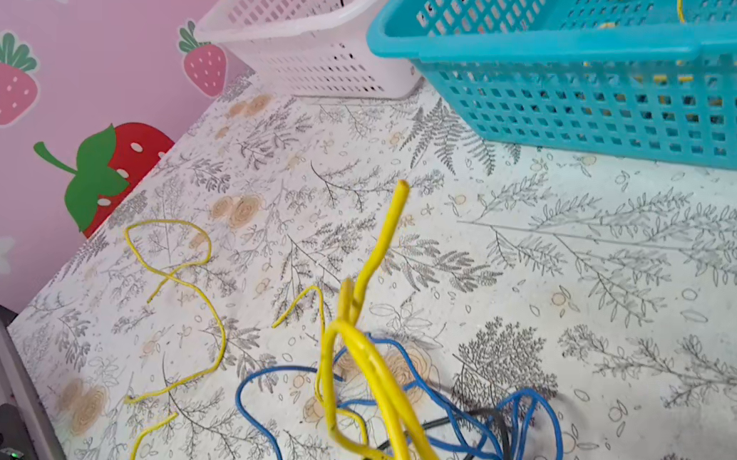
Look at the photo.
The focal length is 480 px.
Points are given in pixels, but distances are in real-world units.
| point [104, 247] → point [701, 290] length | 0.589 m. |
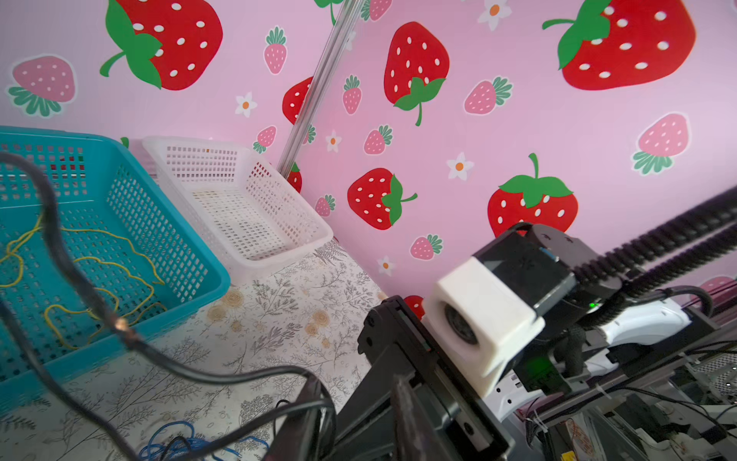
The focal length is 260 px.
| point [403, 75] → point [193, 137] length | 0.542 m. |
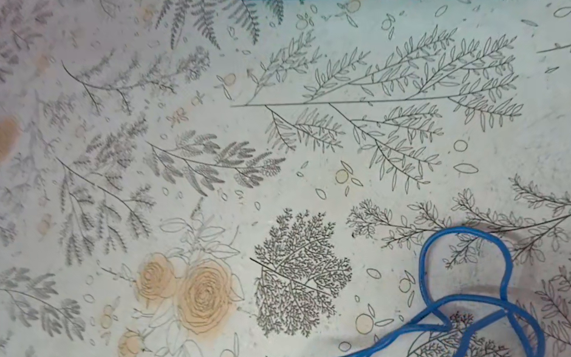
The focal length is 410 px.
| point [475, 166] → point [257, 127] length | 0.131 m. |
